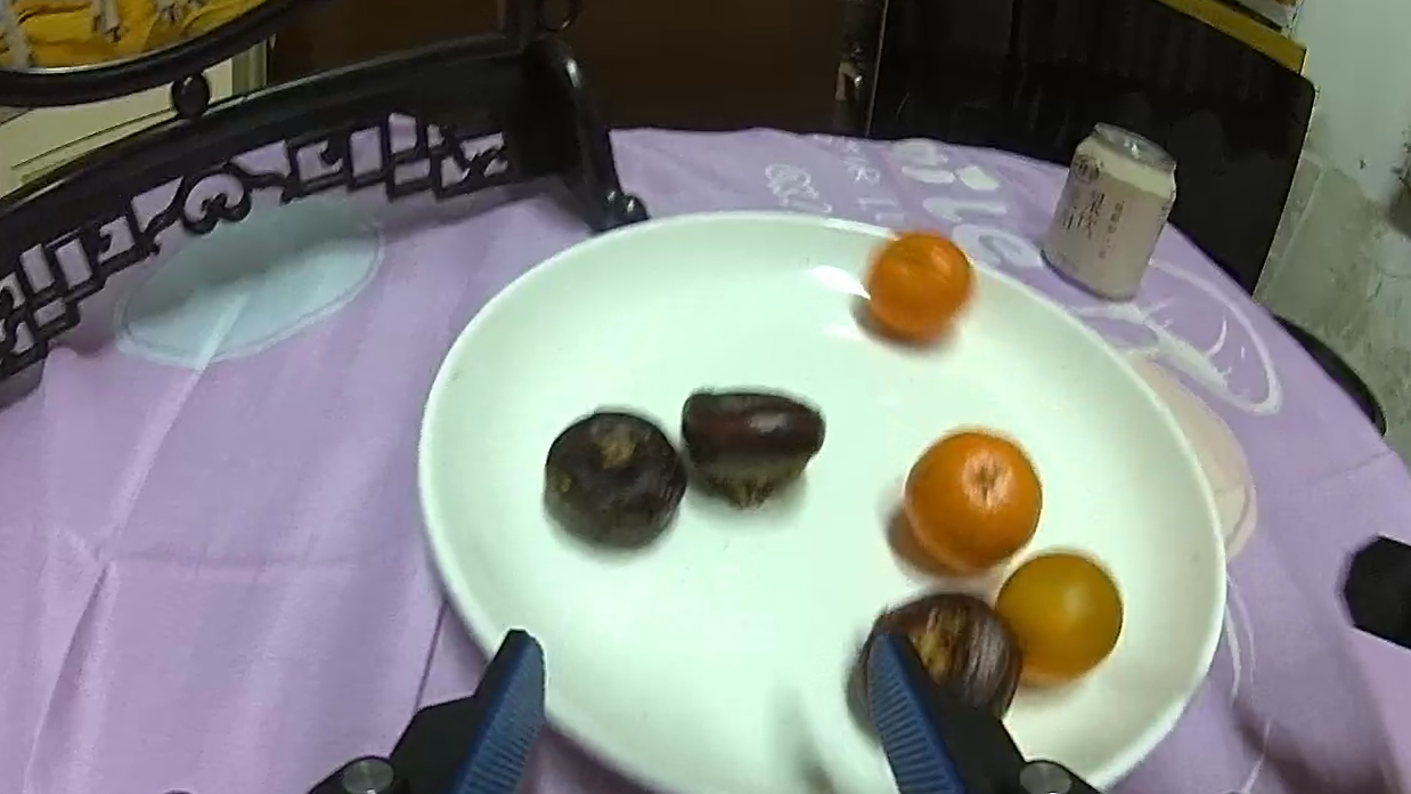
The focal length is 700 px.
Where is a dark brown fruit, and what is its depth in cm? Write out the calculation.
Position in the image: (611, 467)
Edge pixels: (549, 449), (678, 507)
Size in the image = √((678 - 549)² + (507 - 449)²) = 141 px
True size ≈ 3.9 cm
Depth = focal length · true size / size in the image = 700 · 3.9 / 141 = 19.4 cm
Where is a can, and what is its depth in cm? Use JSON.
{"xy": [1117, 199], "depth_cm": 31.4}
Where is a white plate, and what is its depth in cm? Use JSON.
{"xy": [700, 657], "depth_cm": 17.7}
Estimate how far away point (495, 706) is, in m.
0.095
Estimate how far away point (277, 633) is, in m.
0.169
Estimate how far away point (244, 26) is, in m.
0.199
